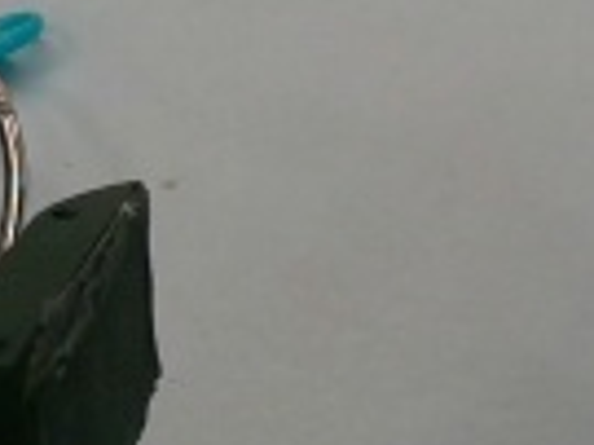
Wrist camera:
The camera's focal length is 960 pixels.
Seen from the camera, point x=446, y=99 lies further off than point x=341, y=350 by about 32mm.
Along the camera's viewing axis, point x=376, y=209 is 185mm out.
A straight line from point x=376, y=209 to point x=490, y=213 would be 22mm long.
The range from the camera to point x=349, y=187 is 188mm.
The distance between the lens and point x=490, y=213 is 182mm.
